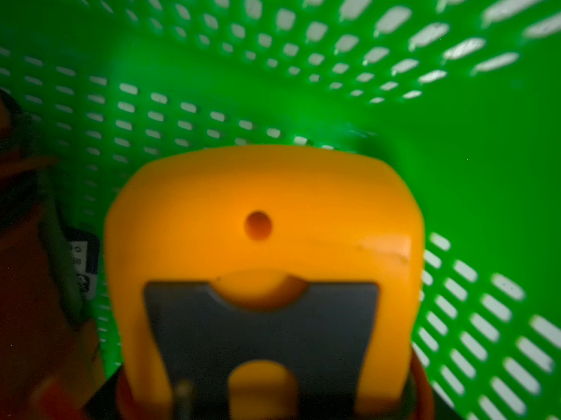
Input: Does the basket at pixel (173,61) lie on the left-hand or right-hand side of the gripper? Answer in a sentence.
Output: The basket at pixel (173,61) lies to the gripper's left.
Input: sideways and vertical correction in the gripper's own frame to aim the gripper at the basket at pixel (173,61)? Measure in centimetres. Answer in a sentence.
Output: In the gripper's own frame, pointing the fingers straight at the basket at pixel (173,61) calls for a shift of 3.4 centimetres to the left and 8.5 centimetres up.
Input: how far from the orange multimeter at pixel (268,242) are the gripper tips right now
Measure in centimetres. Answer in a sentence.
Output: The separation between the fingertips and the orange multimeter at pixel (268,242) measures 6.2 centimetres.
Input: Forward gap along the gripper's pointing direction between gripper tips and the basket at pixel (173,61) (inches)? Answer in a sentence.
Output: Measured along the approach axis, the fingertips are short of the basket at pixel (173,61) by 1.7 inches.
